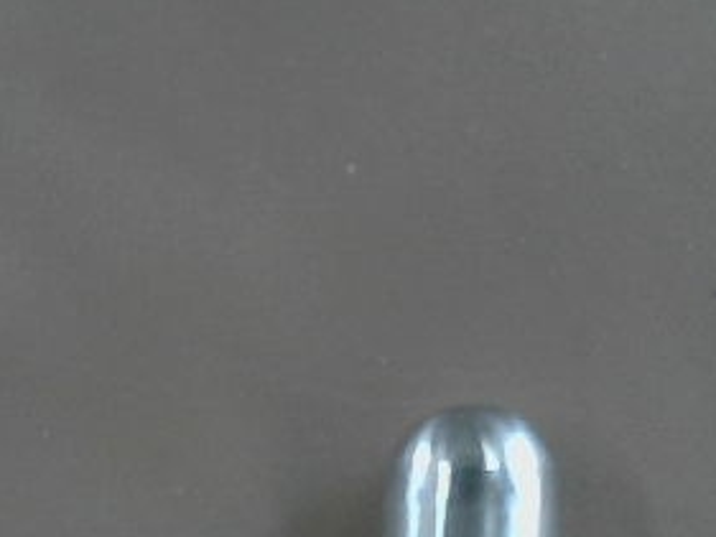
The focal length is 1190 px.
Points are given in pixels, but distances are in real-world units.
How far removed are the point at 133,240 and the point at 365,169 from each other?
36 mm

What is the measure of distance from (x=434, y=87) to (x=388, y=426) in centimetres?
5.0

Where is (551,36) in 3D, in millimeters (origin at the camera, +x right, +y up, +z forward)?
(28, 33, 176)

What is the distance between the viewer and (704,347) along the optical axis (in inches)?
6.70

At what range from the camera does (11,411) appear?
177 mm

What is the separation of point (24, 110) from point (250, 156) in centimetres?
3.4

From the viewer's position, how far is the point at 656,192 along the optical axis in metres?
0.173

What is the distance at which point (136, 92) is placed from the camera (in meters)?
0.180

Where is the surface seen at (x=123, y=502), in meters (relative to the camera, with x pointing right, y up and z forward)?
(-0.035, -0.035, 0.174)

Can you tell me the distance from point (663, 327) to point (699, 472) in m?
0.022

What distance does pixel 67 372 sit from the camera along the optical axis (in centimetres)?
17.7

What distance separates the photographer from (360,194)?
0.579 ft

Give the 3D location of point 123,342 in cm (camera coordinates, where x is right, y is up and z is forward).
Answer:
(-3.5, -1.1, 17.7)

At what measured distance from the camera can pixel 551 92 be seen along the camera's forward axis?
17.6 cm

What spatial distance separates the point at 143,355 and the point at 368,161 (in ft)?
0.143

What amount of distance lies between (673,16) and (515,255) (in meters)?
0.041

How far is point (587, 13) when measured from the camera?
6.94 inches

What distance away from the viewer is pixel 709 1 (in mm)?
175
